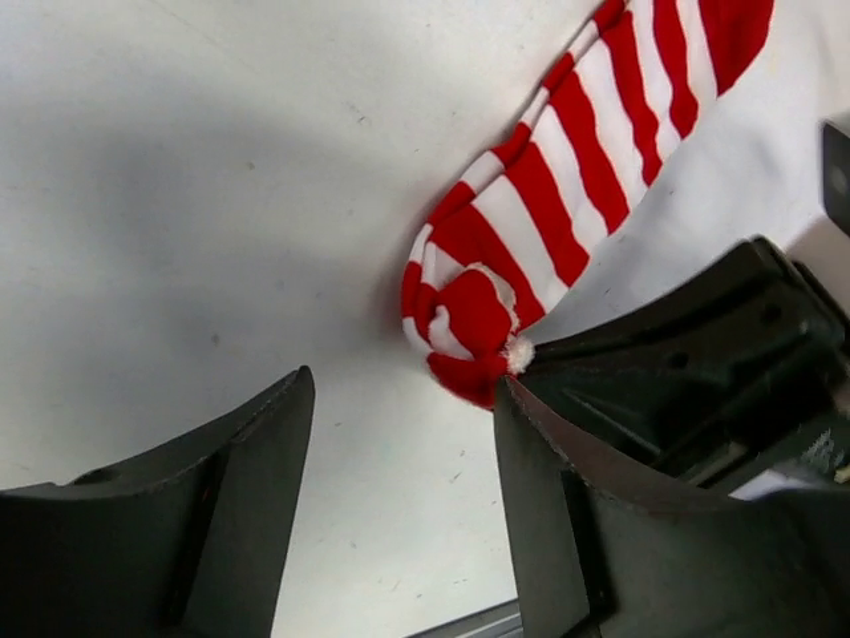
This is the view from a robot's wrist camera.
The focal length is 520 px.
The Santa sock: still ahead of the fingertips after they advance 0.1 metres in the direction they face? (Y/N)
N

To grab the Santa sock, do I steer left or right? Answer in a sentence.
Relative to the gripper, the Santa sock is on the right.

